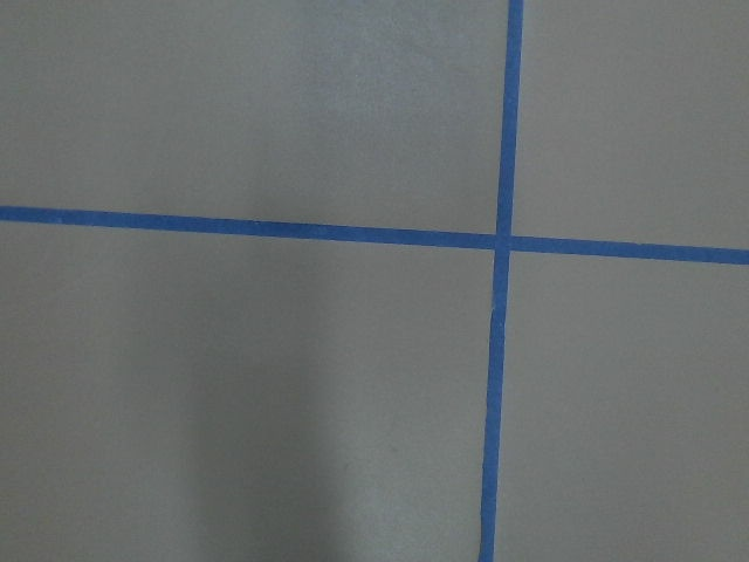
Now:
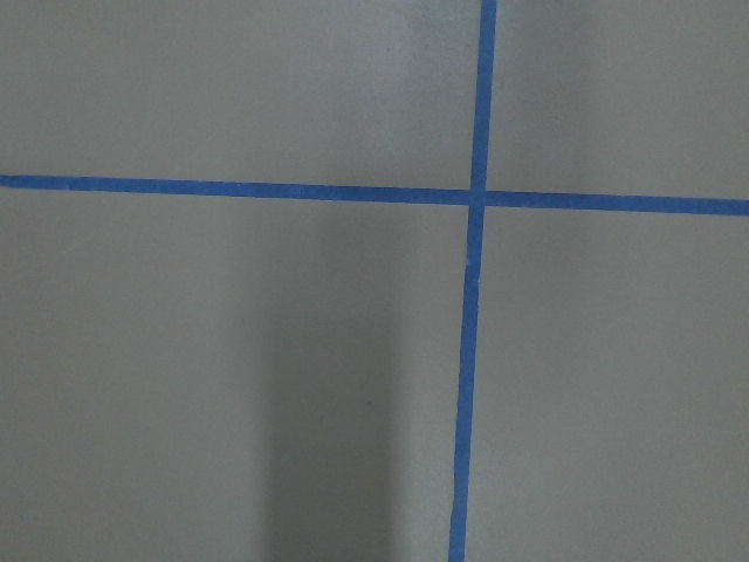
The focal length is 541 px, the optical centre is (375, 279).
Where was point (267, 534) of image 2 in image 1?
out of view
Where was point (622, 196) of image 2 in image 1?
[640, 243]
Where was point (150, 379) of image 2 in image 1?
[161, 430]
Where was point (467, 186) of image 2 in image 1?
[493, 231]
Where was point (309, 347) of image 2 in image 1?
[333, 393]
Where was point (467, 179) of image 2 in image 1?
[493, 224]
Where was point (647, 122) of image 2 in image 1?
[663, 173]
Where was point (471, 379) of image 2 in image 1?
[497, 423]
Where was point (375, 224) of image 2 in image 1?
[401, 267]
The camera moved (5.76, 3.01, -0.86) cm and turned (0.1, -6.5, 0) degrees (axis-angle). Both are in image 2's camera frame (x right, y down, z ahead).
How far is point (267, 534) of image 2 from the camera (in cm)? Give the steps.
Match in image 1: out of view, so can't triangulate
Estimated depth ≈ 36.5 cm
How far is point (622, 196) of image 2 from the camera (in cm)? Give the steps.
Match in image 1: (640, 243)
Lens distortion: small
Without the rotation = (640, 243) rotated by (-0.1, 6.5, 0) degrees = (721, 242)
Parallax in x = 721 − 622 = 99 px
Pixels from centre = 721 − 375 = 346 px
Depth = (focal length × move right − pixels from centre × move ahead) ÷ parallax = (541 × 5.76 − 346 × (-0.86)) ÷ 99 = (3116.16 − (-297.56)) ÷ 99 = 3413.72 ÷ 99 = 34.5 cm
